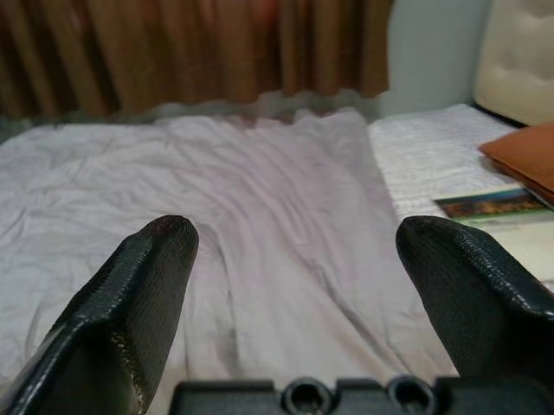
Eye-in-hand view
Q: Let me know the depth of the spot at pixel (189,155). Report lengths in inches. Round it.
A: 40 inches
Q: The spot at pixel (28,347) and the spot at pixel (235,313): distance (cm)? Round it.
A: 29 centimeters
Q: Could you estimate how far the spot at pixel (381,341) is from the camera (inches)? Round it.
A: 18 inches
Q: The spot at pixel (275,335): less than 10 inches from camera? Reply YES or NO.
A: NO
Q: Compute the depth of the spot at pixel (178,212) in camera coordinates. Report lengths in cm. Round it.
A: 76 centimeters
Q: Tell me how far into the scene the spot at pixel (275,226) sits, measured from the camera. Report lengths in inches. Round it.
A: 26 inches
